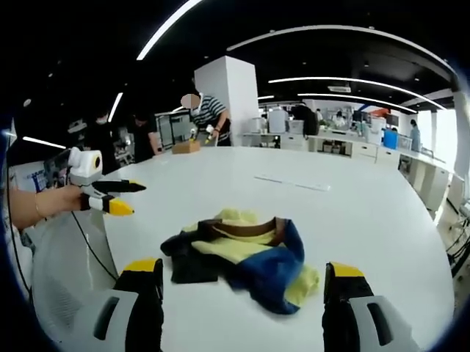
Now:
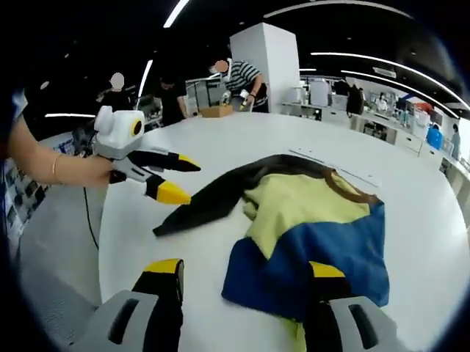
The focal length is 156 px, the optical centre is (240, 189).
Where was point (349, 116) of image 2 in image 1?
[305, 138]
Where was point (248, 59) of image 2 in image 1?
[211, 91]
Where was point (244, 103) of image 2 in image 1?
[209, 137]
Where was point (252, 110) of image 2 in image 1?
[217, 144]
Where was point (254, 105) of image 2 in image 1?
[218, 140]
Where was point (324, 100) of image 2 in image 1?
[281, 127]
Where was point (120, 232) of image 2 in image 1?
[133, 247]
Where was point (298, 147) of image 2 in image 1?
[261, 174]
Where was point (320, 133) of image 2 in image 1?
[279, 159]
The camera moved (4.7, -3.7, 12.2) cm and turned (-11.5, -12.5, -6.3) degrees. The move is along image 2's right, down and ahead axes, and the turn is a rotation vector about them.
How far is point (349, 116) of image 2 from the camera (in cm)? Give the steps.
Same point in image 1: (305, 138)
Lens distortion: too large to triangulate
Estimated depth ≈ 158.1 cm
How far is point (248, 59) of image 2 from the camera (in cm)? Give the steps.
Same point in image 1: (211, 91)
Lens distortion: too large to triangulate
Estimated depth ≈ 232.7 cm
